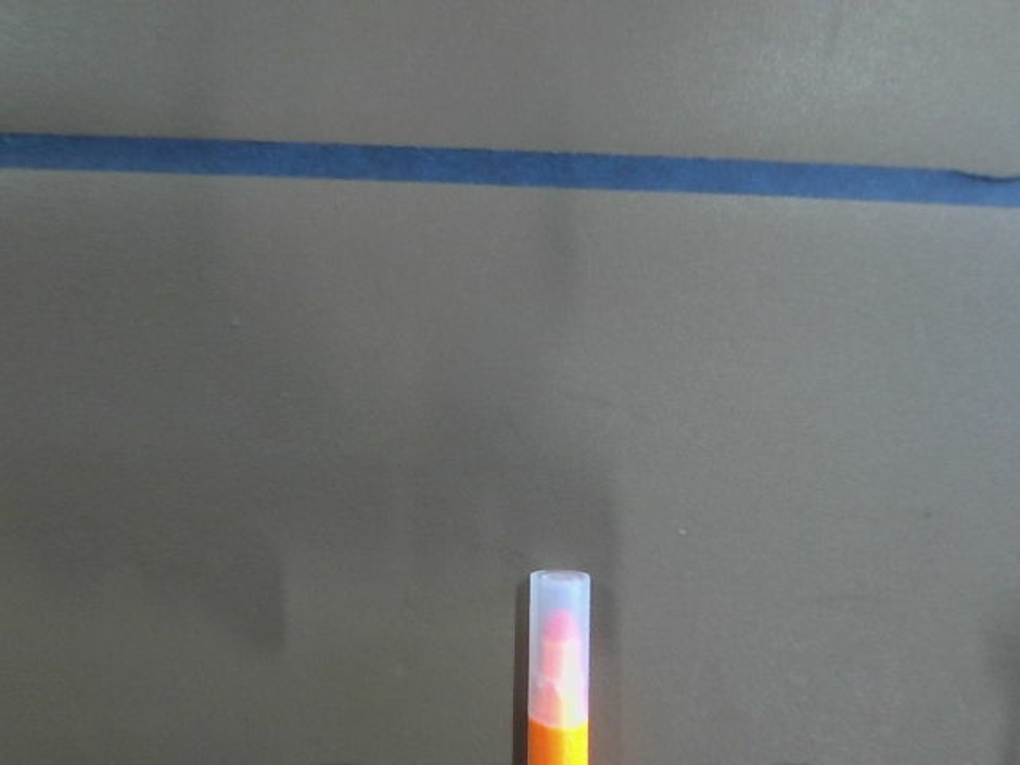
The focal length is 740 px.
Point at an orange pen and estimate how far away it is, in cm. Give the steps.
Location: (561, 593)
Opposite edges: (530, 667), (587, 668)
Apparent span = sqrt((587 - 530)^2 + (668 - 667)^2) = 57 px
Physical span: about 1.5 cm
Distance = focal length * physical span / apparent span = 740 * 1.5 / 57 = 19.5 cm
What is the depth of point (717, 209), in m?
0.208
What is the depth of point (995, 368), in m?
0.207
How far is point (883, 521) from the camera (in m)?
0.203
